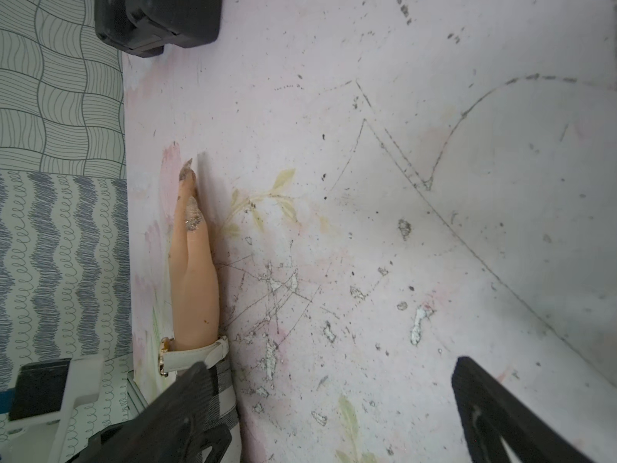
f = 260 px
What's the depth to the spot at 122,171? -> Looks like 57.5 cm.
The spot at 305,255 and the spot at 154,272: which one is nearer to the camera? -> The spot at 305,255, it seems.
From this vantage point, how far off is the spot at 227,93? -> About 26.4 cm from the camera.
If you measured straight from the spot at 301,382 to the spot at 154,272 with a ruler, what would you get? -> 35.2 cm or so.
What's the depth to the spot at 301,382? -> That's 20.7 cm.
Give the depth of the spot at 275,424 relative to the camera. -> Depth: 23.3 cm.
